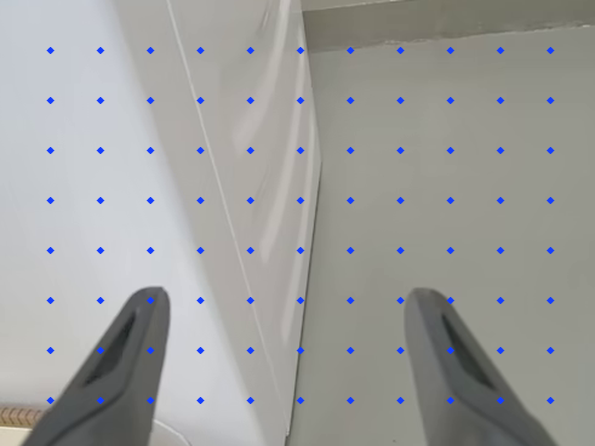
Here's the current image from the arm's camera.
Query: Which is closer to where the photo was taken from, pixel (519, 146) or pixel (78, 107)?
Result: pixel (78, 107)
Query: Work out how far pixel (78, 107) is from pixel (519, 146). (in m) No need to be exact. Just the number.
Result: 0.67
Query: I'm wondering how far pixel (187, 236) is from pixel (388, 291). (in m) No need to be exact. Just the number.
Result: 0.38
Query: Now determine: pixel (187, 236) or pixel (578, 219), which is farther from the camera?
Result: pixel (578, 219)
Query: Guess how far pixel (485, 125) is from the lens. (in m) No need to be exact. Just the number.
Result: 0.84
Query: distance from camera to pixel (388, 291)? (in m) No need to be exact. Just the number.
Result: 0.63
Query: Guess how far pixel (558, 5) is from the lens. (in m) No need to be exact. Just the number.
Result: 1.00
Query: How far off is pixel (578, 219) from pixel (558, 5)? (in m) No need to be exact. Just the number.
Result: 0.49
